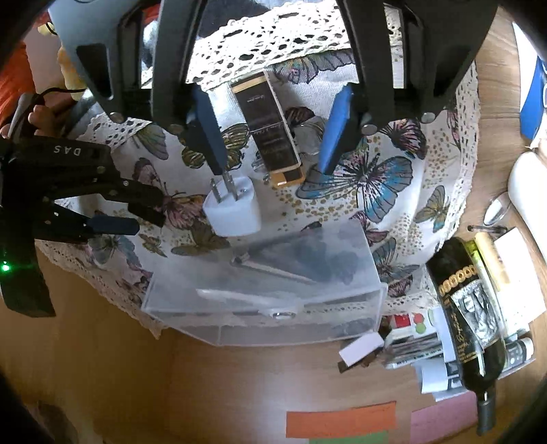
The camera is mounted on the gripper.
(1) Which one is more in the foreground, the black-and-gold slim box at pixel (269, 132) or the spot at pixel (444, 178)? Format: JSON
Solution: {"result": "black-and-gold slim box at pixel (269, 132)"}
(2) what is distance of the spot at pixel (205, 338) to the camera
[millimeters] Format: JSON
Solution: {"result_mm": 277}
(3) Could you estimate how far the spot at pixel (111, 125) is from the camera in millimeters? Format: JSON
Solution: {"result_mm": 113}
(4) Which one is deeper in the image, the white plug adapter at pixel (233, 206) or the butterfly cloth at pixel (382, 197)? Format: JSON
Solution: {"result": "butterfly cloth"}
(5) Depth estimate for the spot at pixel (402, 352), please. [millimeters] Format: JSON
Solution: {"result_mm": 207}
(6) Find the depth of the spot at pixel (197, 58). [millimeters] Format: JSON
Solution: {"result_mm": 89}
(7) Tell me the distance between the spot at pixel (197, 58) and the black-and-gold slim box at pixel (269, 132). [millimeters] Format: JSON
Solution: {"result_mm": 66}
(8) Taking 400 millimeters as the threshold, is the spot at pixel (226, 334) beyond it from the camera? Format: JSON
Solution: {"result": false}
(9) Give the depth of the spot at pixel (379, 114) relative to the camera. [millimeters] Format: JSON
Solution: {"result_mm": 64}
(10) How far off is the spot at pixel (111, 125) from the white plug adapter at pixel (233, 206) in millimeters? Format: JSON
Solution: {"result_mm": 121}
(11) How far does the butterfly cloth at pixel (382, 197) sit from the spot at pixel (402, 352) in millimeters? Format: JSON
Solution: {"result_mm": 223}
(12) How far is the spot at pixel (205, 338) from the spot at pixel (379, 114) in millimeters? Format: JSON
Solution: {"result_mm": 337}
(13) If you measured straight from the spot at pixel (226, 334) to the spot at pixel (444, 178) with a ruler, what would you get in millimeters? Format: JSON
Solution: {"result_mm": 361}
